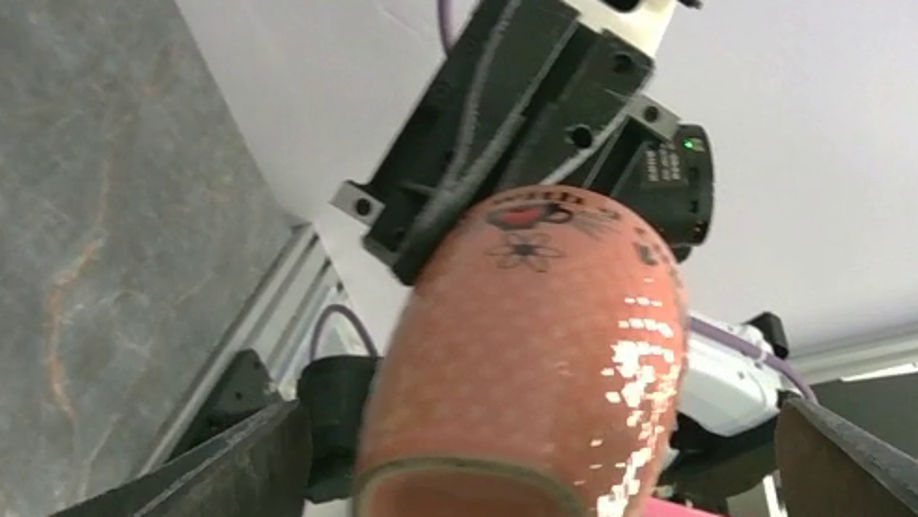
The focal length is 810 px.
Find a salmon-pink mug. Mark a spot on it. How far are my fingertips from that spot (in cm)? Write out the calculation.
Where the fingertips would meet: pixel (541, 410), depth ≈ 14.9 cm
Salmon-pink mug: pixel (519, 419), depth ≈ 13.4 cm
Ahead = object depth - fingertip depth = 13.4 - 14.9 = -1.5 cm
Right of the fingertips ≈ -0.3 cm
Down from the fingertips ≈ 0.0 cm
Distance = √(ahead² + right² + down²) = √((-1.5)² + (-0.3)² + 0.0²) = 1.5 cm
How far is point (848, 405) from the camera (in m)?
1.064
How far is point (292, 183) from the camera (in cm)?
78.1
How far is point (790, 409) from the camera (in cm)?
13.8
